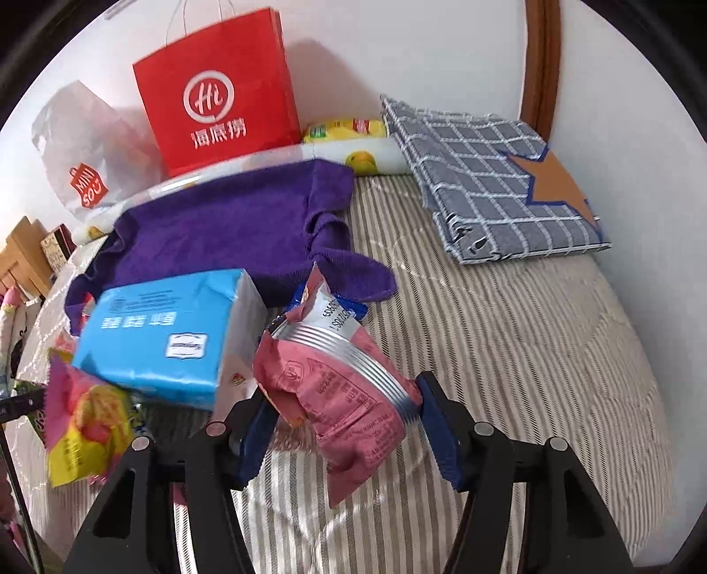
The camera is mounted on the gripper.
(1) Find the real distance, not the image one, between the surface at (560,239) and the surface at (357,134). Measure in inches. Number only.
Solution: 12.9
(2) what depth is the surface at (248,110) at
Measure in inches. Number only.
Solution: 11.4
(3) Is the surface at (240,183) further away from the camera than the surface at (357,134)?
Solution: No.
